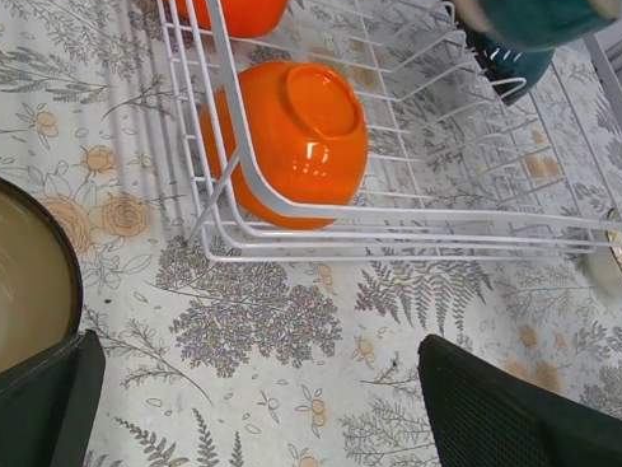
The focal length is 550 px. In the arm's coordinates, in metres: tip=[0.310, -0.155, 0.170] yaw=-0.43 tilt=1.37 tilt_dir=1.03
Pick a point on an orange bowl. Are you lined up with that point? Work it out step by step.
Orange bowl: at (300, 103)
Spot straight below the gripper: (106, 433)
Gap right in the picture ~ 0.067 m
Gap up in the picture ~ 0.182 m
Picture right, in the arm's axes = (cos(yaw), sin(yaw)) = (cos(-0.43), sin(-0.43)) = (0.909, -0.417)
Picture up, in the arm's axes = (-sin(yaw), cos(yaw)) = (0.417, 0.909)
Move = gap right * picture right + gap up * picture up = 0.067 * (0.909, -0.417) + 0.182 * (0.417, 0.909) = (0.137, 0.137) m
Goal = tip + move = (0.310, -0.155) + (0.137, 0.137) = (0.447, -0.018) m
Distance to move = sqrt(0.137**2 + 0.137**2) = 0.194 m
Lined up (within 0.02 m)? 0.194 >= 0.02, so no
